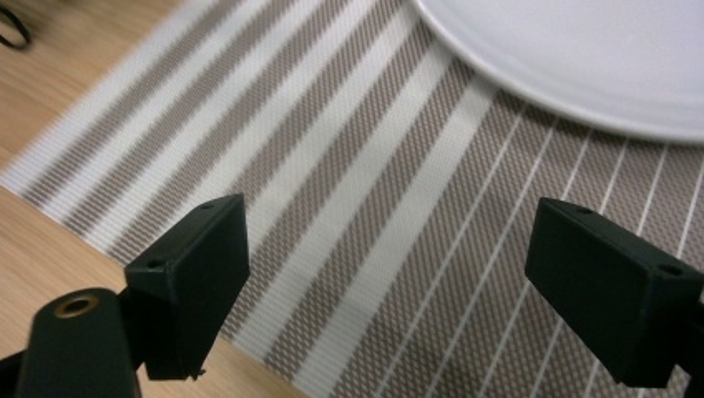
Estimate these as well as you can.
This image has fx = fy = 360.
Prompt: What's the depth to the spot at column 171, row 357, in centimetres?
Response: 6

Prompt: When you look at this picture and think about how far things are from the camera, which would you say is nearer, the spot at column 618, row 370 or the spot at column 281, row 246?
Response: spot at column 618, row 370

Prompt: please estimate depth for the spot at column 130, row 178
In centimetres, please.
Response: 14

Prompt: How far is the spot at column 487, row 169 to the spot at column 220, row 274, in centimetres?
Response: 10

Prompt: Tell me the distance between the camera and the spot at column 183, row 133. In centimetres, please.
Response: 14

